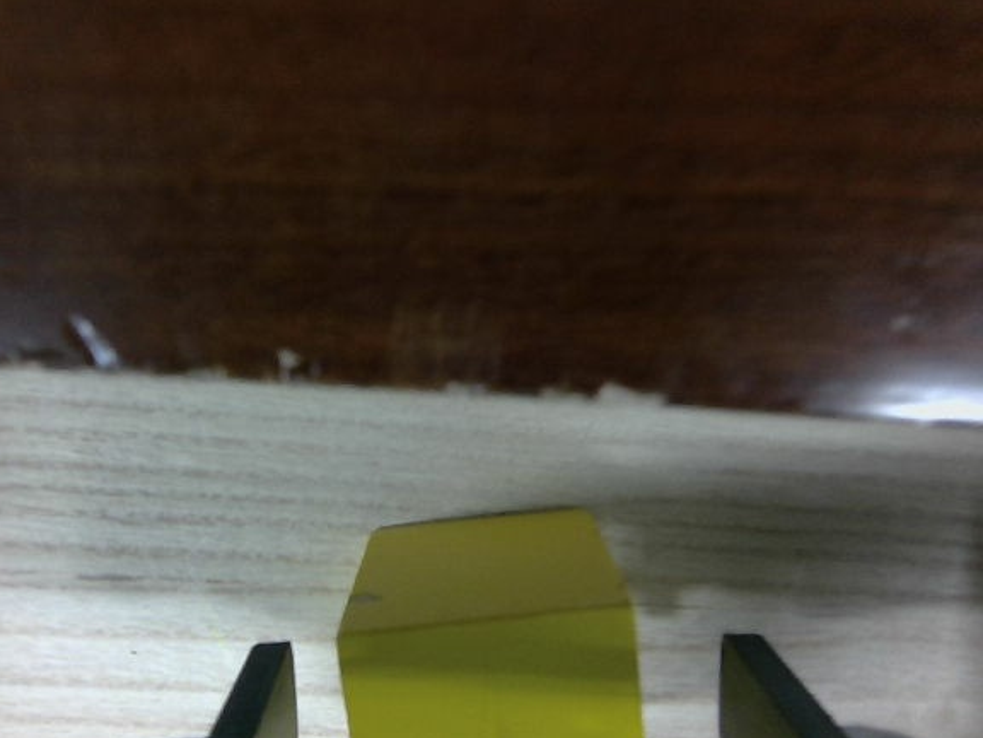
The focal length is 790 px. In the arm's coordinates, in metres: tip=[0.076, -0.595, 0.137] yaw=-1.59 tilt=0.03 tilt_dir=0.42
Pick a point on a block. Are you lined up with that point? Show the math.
Block: at (488, 646)
Going straight down, the gripper lands at: (503, 664)
Error right in the picture ≈ -0.003 m
Error up in the picture ≈ 0.016 m
Picture right, in the arm's axes = (cos(yaw), sin(yaw)) = (cos(-1.59), sin(-1.59)) = (-0.019, -1.000)
Picture up, in the arm's axes = (-sin(yaw), cos(yaw)) = (1.000, -0.019)
Move = error right × picture right + error up × picture up = -0.003 × (-0.019, -1.000) + 0.016 × (1.000, -0.019) = (0.016, 0.003) m
New position = tip + move = (0.076, -0.595) + (0.016, 0.003) = (0.092, -0.592) m
Distance to move = √(0.016² + 0.003²) = 0.016 m
Lined up (within 0.02 m)? 0.016 < 0.02, so yes
